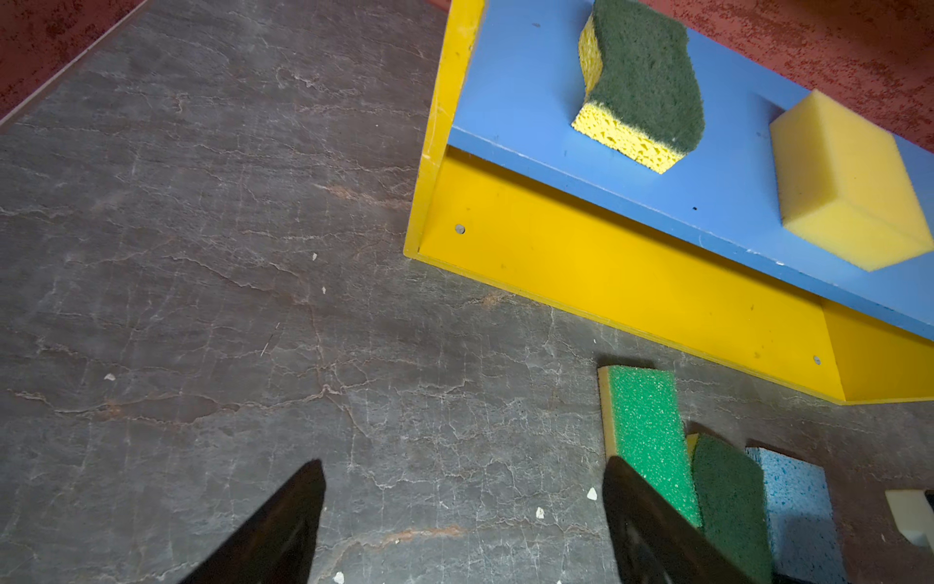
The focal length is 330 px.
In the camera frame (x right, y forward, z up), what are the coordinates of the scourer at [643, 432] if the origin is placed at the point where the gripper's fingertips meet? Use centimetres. (15.0, 17.9, -6.0)
